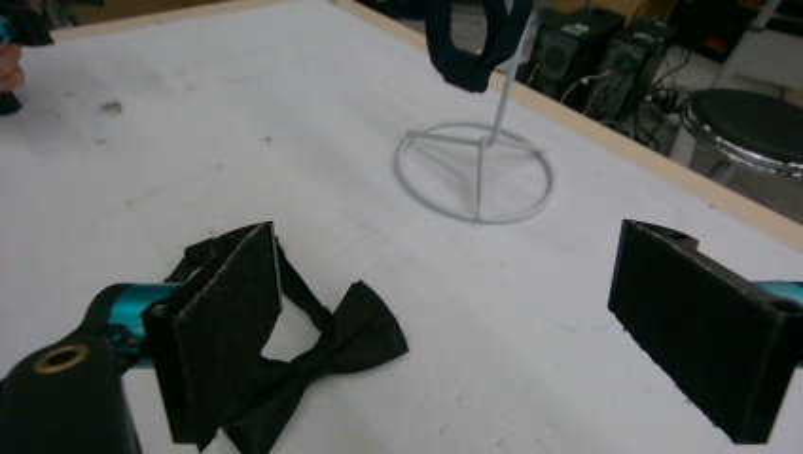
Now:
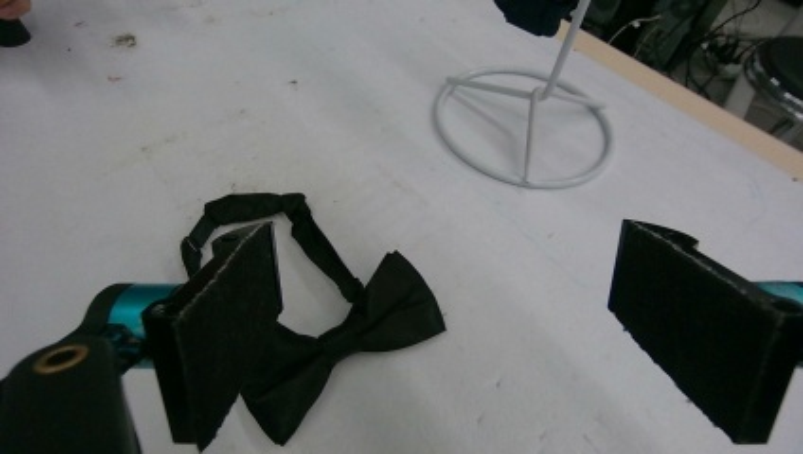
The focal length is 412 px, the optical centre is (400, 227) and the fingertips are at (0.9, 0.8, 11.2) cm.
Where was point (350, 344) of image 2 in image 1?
[321, 366]
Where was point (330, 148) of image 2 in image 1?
[301, 195]
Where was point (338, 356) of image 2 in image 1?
[309, 378]
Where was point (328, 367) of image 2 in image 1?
[300, 389]
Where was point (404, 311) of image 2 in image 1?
[370, 334]
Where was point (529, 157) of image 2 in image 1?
[480, 197]
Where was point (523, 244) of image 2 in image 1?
[478, 273]
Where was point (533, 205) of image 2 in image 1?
[485, 238]
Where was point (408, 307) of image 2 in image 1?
[373, 331]
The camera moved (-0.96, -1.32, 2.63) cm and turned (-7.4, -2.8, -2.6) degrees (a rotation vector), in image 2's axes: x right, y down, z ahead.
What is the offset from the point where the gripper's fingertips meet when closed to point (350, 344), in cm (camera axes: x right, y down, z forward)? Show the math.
Match in image 1: (321, 366)
Lens distortion: small
Corrected for the turn = (321, 366) rotated by (7.4, 2.8, 2.6) degrees = (339, 305)
Parallax in y = 305 - 344 = -39 px
Pixels from centre = 305 - 227 = 78 px
Depth = (focal length * move down - pixels from centre * move ahead) / parallax = (412 * (-1.32) - 78 * 2.63) / (-39) = (-543.84 - 205.14) / (-39) = -748.98 / (-39) = 19.2 cm
Right of the camera = (x - centre x) * depth / focal length = (350 - 400) * 19.2 / 412 = -2.3 cm
Down from the camera = (y - centre y) * depth / focal length = (344 - 227) * 19.2 / 412 = 5.5 cm
From the fingertips = (right, down, depth) - fingertips = (-2.3, 5.5, 19.2) - (0.9, 0.8, 11.2) = (-3.2, 4.7, 8.0) cm
Between the fingers? no
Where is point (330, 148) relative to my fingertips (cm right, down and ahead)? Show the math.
Match in image 1: (301, 195)
Lens distortion: small
Corrected for the turn = (301, 195) rotated by (7.4, 2.8, 2.6) degrees = (323, 137)
Parallax in y = 137 - 148 = -11 px
Pixels from centre = 137 - 227 = -90 px
Depth = (focal length * move down - pixels from centre * move ahead) / parallax = (412 * (-1.32) - (-90) * 2.63) / (-11) = (-543.84 - (-236.7)) / (-11) = -307.14 / (-11) = 27.9 cm
Right of the camera = (x - centre x) * depth / focal length = (330 - 400) * 27.9 / 412 = -4.7 cm
Down from the camera = (y - centre y) * depth / focal length = (148 - 227) * 27.9 / 412 = -5.3 cm
From the fingertips = (right, down, depth) - fingertips = (-4.7, -5.3, 27.9) - (0.9, 0.8, 11.2) = (-5.6, -6.1, 16.7) cm
Between the fingers? no
